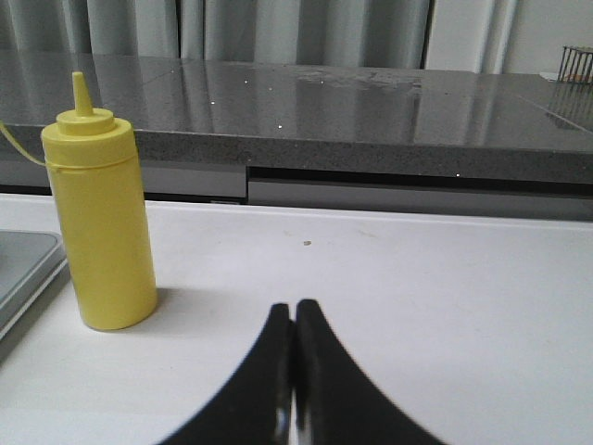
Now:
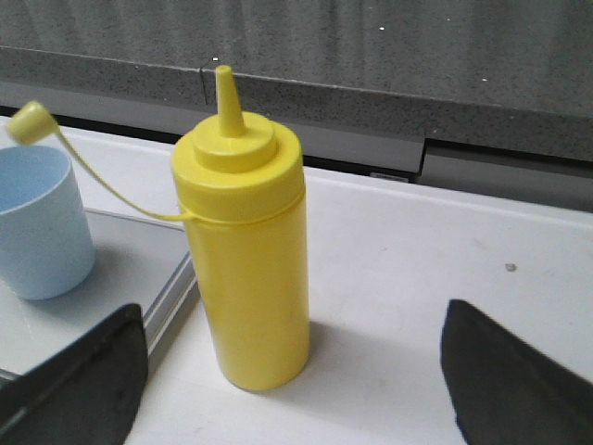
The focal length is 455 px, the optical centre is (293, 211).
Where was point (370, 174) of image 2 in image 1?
[210, 202]
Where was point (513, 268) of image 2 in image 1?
[309, 243]
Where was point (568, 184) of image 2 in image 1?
[345, 193]
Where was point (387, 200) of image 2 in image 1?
[222, 215]
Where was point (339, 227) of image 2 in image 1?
[184, 233]
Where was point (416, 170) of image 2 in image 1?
[244, 195]
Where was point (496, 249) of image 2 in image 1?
[298, 235]
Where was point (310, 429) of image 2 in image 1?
[157, 343]
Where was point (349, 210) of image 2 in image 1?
[193, 223]
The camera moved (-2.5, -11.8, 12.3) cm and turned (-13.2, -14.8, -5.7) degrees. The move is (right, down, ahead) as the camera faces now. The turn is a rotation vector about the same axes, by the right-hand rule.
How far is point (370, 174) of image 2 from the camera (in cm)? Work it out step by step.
Same point in image 1: (210, 202)
Lens distortion: small
Corrected for the turn = (210, 202) rotated by (13.2, 14.8, 5.7) degrees = (335, 93)
Parallax in y = 93 − 174 = -81 px
Pixels from centre = 93 − 211 = -118 px
Depth = (focal length × move down − pixels from centre × move ahead) ÷ parallax = (455 × (-11.8) − (-118) × 12.3) ÷ (-81) = (-5369 − (-1451.4)) ÷ (-81) = -3917.6 ÷ (-81) = 48.4 cm
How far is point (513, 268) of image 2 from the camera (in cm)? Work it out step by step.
Same point in image 1: (309, 243)
Lens distortion: small
Corrected for the turn = (309, 243) rotated by (13.2, 14.8, 5.7) degrees = (434, 144)
Parallax in y = 144 − 268 = -124 px
Pixels from centre = 144 − 211 = -67 px
Depth = (focal length × move down − pixels from centre × move ahead) ÷ parallax = (455 × (-11.8) − (-67) × 12.3) ÷ (-124) = (-5369 − (-824.1)) ÷ (-124) = -4544.9 ÷ (-124) = 36.7 cm
